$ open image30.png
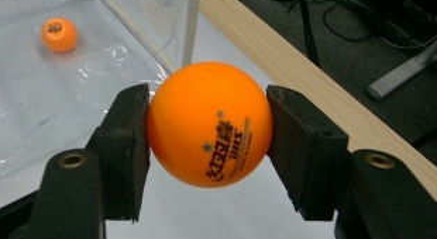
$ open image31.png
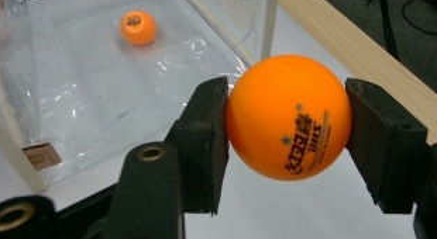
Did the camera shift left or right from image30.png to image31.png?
Left.
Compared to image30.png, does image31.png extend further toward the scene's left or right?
Left.
